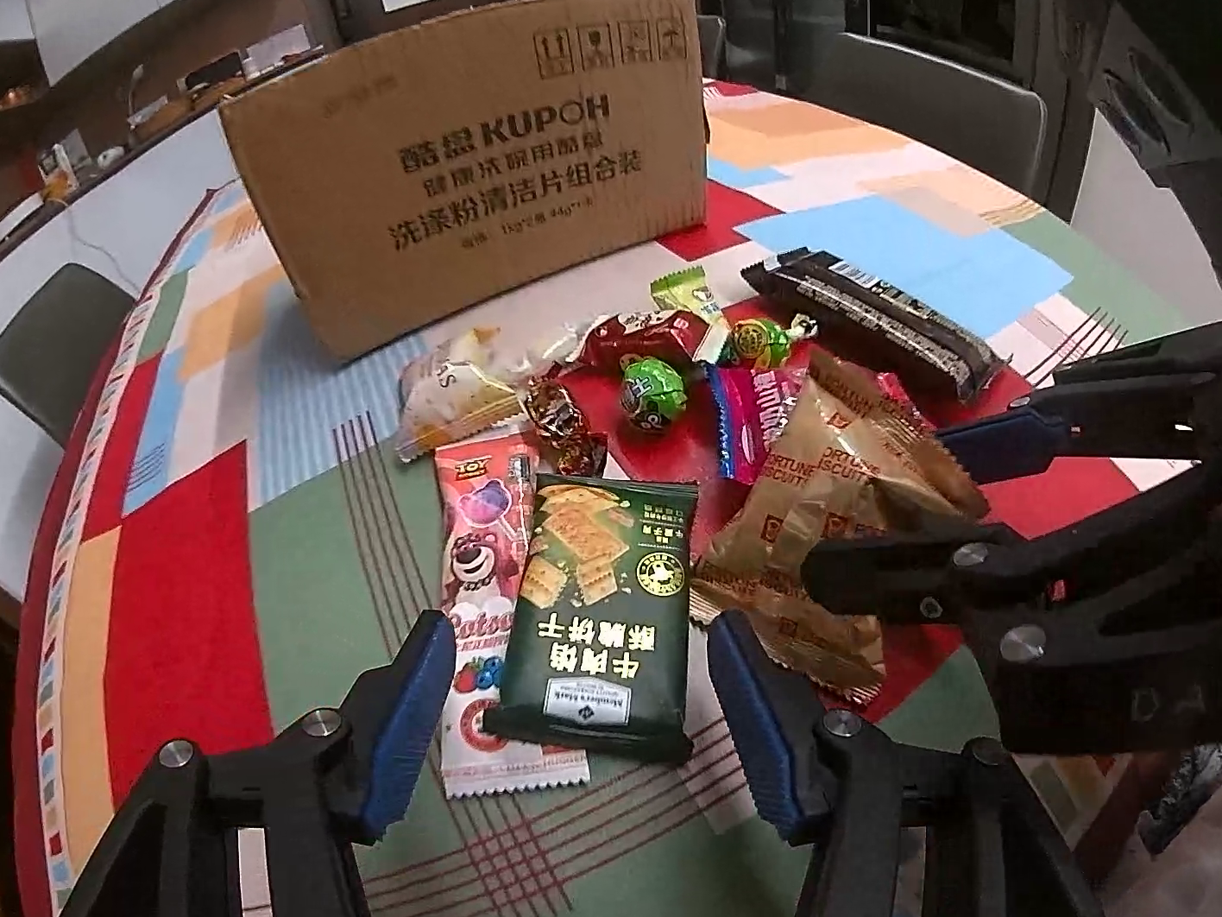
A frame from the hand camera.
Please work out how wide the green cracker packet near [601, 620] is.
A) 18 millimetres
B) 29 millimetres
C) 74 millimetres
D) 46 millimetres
D
